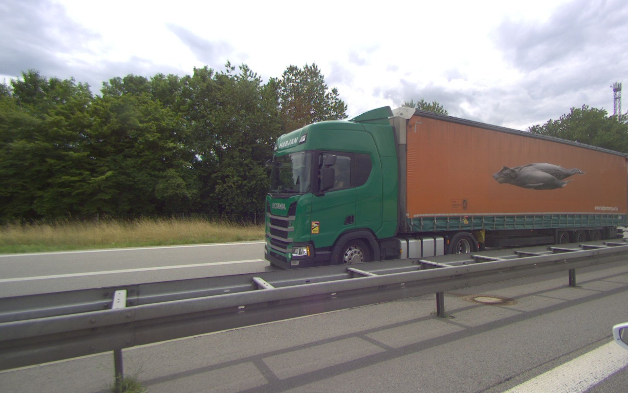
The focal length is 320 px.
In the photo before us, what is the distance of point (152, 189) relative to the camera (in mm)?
28481

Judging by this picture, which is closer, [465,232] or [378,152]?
[378,152]

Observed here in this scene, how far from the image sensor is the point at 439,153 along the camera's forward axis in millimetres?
8655

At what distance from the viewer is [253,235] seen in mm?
15428

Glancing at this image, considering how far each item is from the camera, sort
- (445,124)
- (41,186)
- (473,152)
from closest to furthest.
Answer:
(445,124)
(473,152)
(41,186)

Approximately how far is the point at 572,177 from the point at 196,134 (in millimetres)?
29659

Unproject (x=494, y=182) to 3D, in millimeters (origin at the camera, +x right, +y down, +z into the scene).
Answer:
(5440, -478, 9836)

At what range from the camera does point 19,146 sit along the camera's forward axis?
72.0ft

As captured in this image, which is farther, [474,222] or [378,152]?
[474,222]

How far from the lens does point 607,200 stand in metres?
13.9

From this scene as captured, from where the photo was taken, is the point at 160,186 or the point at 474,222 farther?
the point at 160,186

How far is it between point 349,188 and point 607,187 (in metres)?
13.5

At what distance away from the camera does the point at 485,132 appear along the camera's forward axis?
31.4 ft

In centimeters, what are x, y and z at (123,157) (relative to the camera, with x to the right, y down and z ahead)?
(-1535, -319, 2565)

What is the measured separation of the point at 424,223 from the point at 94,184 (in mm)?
25003

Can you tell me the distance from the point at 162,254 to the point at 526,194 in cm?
1193

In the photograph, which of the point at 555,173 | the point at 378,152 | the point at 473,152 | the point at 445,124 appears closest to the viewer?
the point at 378,152

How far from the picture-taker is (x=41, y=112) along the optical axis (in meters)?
27.1

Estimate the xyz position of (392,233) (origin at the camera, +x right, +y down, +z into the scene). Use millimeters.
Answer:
(1823, 795, 7746)

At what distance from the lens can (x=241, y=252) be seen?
1027 cm

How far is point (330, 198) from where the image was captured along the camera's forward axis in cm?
803

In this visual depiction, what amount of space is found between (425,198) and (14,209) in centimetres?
2763

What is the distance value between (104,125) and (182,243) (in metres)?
18.8
